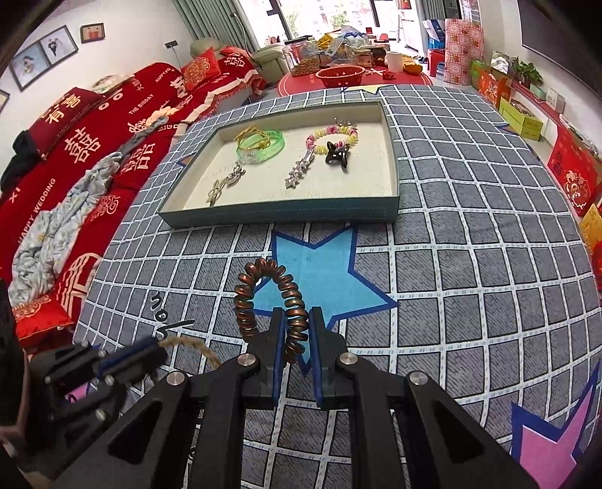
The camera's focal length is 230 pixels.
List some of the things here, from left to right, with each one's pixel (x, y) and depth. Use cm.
- silver hair clip: [233, 177]; 29.6 cm
- yellow hair tie: [265, 142]; 31.4 cm
- green bracelet: [276, 138]; 32.7 cm
- silver hair clip: [301, 166]; 26.2 cm
- red plastic basket: [339, 75]; 68.0 cm
- shallow white box: [368, 191]; 22.5 cm

